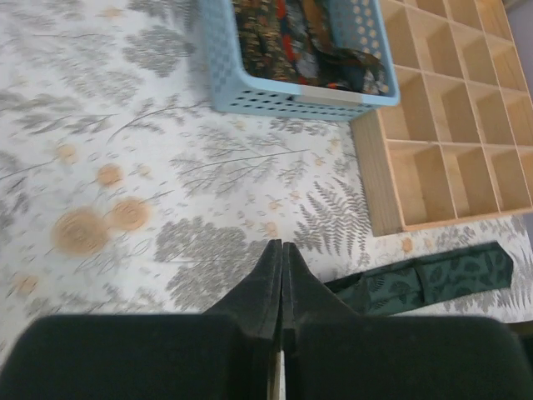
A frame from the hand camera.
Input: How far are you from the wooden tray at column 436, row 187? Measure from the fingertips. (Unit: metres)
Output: Approximately 0.414 metres
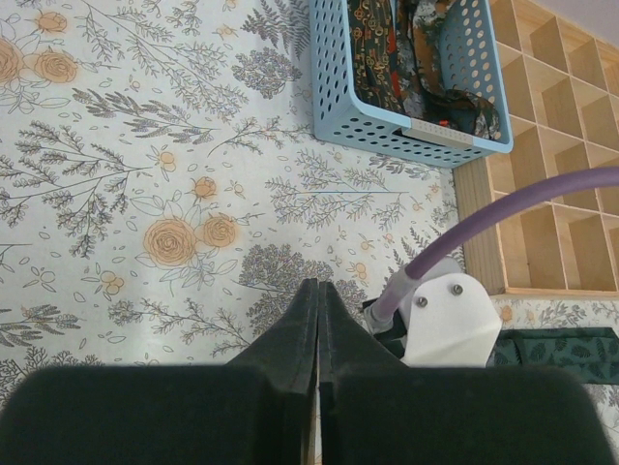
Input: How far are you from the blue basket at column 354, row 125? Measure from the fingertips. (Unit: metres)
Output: Approximately 0.272 metres
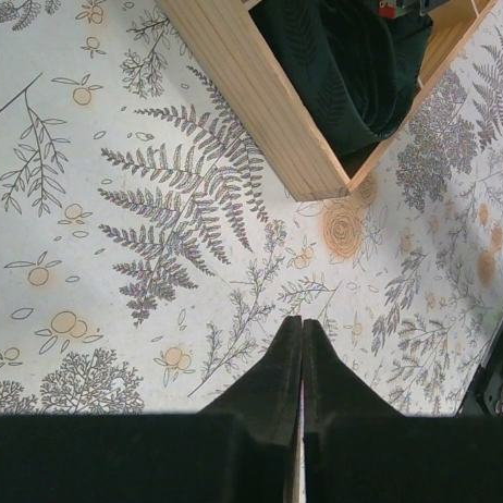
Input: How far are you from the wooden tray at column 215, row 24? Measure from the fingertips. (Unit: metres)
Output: Approximately 0.173 metres
